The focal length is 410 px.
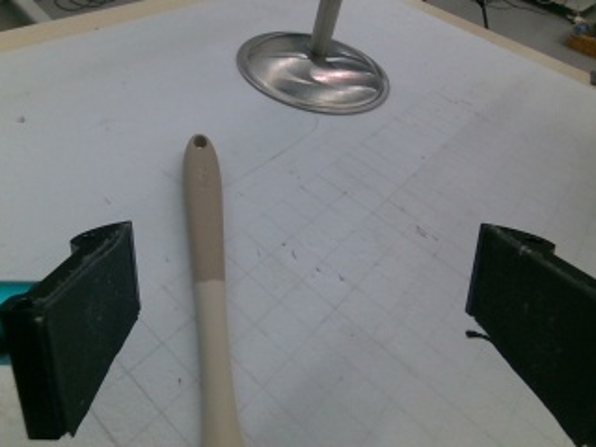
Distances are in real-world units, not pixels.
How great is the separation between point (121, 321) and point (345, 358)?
0.14 m

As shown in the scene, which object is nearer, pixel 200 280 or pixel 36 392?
pixel 36 392

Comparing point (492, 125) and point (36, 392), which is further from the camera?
point (492, 125)

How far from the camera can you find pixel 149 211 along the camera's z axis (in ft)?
0.77

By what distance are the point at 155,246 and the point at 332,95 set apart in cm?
21.7

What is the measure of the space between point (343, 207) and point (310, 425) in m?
0.14

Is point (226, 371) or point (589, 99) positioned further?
point (589, 99)

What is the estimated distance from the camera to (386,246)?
259 mm

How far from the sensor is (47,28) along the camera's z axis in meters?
0.35

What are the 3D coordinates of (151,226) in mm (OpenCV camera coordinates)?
(-85, 2, 228)

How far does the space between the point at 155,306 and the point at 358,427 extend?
11.1cm

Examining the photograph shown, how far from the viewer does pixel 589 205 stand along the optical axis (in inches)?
13.27

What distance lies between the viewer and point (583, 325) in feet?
0.23

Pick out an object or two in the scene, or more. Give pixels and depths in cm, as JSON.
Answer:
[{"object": "handle", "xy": [207, 280], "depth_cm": 20.9}]

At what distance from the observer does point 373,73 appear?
403 millimetres

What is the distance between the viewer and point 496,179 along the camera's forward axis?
0.33m

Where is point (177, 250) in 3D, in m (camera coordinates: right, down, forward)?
(-0.068, 0.015, 0.222)

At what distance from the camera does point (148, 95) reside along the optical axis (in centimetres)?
31.2
